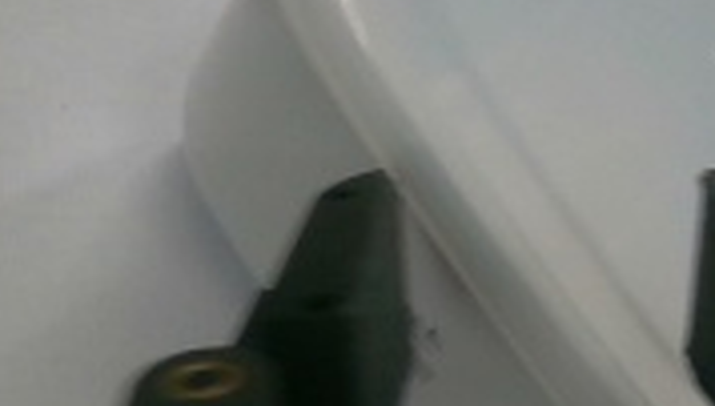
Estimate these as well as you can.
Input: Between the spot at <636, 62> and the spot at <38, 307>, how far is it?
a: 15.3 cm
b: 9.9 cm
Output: b
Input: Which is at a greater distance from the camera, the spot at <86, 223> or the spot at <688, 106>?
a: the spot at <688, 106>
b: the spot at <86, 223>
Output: b
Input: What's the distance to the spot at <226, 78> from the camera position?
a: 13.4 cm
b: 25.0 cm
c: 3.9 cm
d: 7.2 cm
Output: a
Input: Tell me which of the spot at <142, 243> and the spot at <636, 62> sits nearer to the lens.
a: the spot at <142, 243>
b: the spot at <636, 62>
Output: b
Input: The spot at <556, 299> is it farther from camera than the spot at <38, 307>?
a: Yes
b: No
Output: b
